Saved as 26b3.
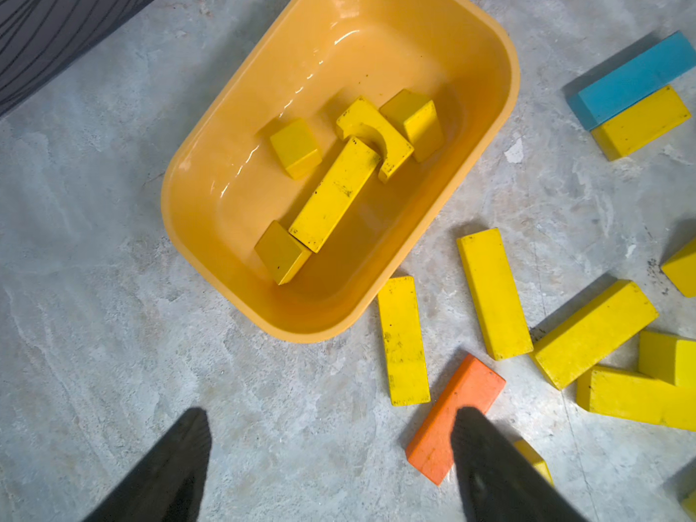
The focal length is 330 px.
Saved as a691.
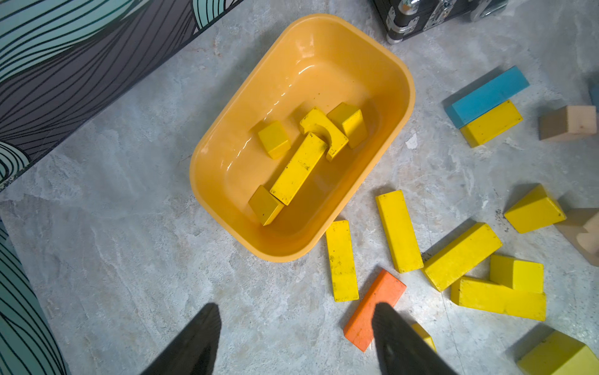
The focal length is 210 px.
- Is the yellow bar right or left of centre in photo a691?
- right
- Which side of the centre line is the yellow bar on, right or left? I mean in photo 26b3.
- right
